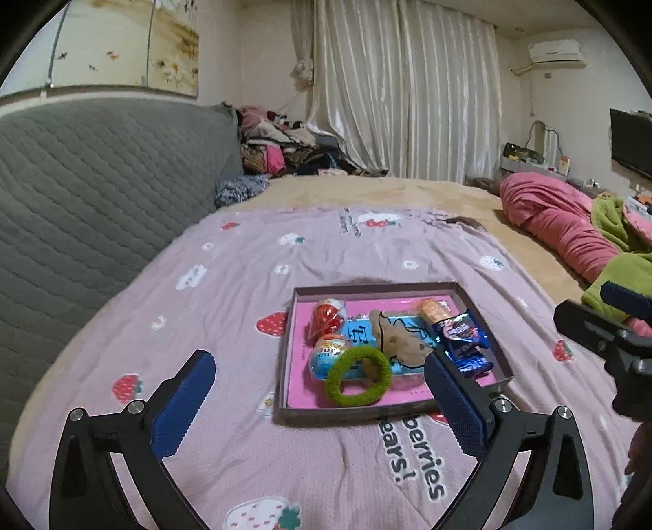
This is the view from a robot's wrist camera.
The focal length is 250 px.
1. How much further from the camera does pixel 342,194 appear to be than pixel 351,438?
86.9 centimetres.
2. Estimate depth: pixel 497,204.
103.4 centimetres.
3. Estimate the depth separation of pixel 446,161 relative to pixel 158,147.
164.3 centimetres.
4. How far does the camera sit from pixel 345,312?
36.7 centimetres.
5. Tell me how far into the scene pixel 309,310 sits, measured from the camera.
42.3 centimetres.
